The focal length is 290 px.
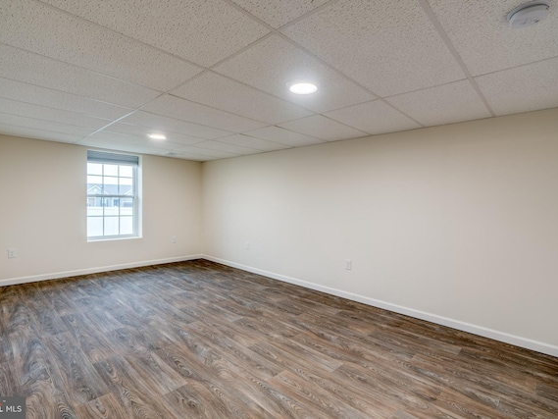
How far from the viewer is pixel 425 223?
3387 mm

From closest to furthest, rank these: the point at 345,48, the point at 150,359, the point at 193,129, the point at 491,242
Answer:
the point at 345,48 < the point at 150,359 < the point at 491,242 < the point at 193,129

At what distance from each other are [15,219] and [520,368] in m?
6.19

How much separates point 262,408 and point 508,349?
2.38m

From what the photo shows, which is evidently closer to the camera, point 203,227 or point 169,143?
point 169,143

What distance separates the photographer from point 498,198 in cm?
292

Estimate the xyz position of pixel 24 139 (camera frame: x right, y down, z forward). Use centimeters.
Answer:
(-377, -103, 421)

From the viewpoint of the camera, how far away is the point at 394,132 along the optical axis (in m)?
3.59

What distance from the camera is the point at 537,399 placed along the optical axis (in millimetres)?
2047

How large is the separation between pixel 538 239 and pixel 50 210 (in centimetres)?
621

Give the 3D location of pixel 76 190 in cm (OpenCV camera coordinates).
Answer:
(-335, -31, 473)

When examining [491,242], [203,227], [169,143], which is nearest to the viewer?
[491,242]

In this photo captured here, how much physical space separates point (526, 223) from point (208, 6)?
3171 mm

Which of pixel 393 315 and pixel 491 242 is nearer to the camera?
pixel 491 242

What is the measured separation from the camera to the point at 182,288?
4.35m

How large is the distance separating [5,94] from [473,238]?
4.53m

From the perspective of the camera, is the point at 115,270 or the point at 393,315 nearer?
the point at 393,315

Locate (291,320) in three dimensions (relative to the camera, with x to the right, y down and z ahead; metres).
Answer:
(0.14, 1.24, 3.28)

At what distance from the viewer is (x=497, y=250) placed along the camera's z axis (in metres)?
2.93

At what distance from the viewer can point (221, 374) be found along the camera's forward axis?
2.22 m

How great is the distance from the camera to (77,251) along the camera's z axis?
4.79 meters

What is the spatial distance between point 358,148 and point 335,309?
210 centimetres

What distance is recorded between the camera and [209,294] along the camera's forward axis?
4065 millimetres
